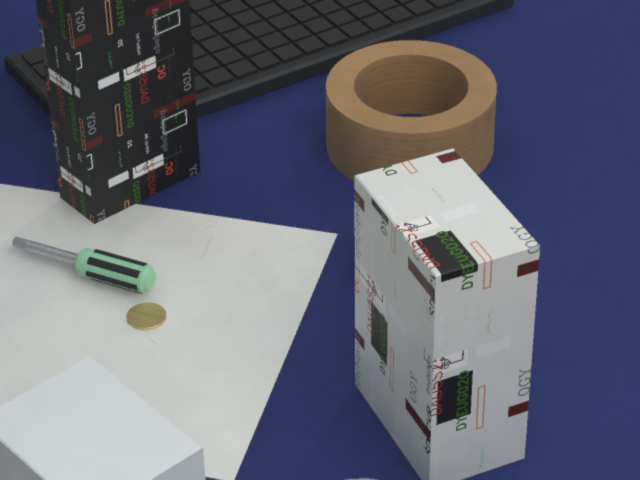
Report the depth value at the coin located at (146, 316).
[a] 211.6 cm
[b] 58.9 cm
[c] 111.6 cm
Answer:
[c] 111.6 cm
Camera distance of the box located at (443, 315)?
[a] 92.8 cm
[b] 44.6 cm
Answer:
[a] 92.8 cm
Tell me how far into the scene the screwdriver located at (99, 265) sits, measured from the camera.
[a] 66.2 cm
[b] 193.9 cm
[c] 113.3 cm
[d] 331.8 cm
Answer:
[c] 113.3 cm
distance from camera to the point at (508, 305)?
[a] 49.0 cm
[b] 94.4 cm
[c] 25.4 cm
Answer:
[b] 94.4 cm
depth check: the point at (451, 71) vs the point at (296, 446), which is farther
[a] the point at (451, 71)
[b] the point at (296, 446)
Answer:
[a] the point at (451, 71)
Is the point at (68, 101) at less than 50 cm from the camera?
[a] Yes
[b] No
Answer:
[b] No
